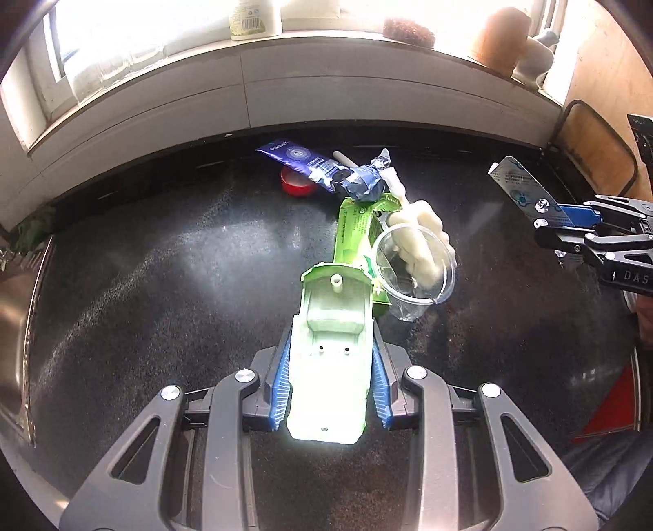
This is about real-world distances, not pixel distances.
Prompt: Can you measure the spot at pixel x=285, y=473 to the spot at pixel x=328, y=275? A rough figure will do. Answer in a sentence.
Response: The distance is about 18 centimetres.

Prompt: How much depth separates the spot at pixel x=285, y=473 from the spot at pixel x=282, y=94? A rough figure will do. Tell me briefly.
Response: Around 13 centimetres, I think.

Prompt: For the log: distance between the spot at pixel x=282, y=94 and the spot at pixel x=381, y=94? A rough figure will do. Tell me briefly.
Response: About 14 centimetres apart.

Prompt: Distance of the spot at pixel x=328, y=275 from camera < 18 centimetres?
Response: Yes

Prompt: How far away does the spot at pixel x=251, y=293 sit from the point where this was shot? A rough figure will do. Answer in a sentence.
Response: It's about 23 centimetres away.

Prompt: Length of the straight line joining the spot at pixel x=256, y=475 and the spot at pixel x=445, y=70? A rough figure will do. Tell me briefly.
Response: ~54 centimetres

